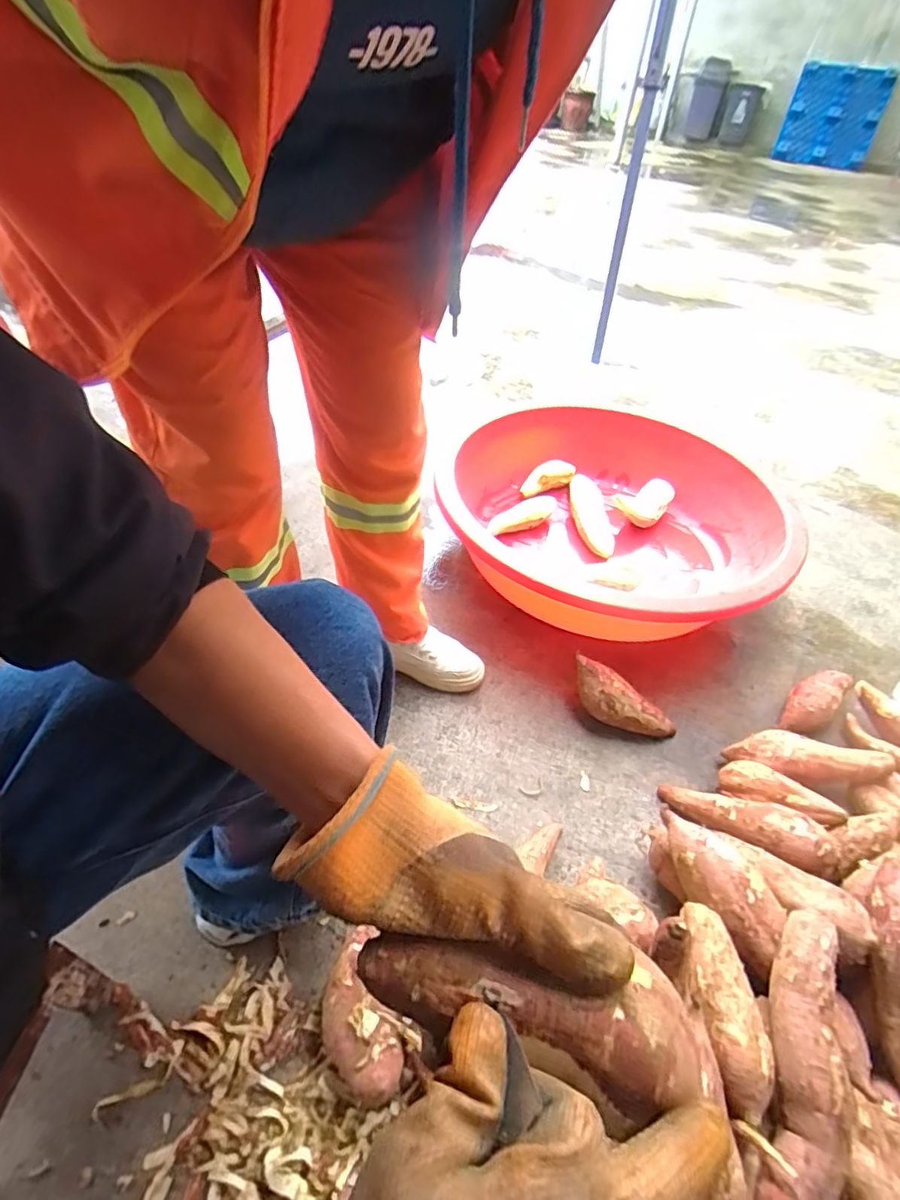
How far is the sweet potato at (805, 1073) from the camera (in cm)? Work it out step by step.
Opposite edges: (816, 912), (802, 1199)
Physical span ≈ 25.7 cm
Apparent span = √((816 - 802)² + (1199 - 912)²) = 287 px
Focal length ≈ 570 px
Depth = focal length · physical span / apparent span = 570 · 25.7 / 287 = 51.0 cm
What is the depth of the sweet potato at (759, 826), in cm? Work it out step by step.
Opposite edges: (660, 786), (840, 866)
Physical span ≈ 25.8 cm
Apparent span = √((840 - 660)² + (866 - 786)²) = 197 px
Depth = focal length · physical span / apparent span = 570 · 25.8 / 197 = 74.6 cm
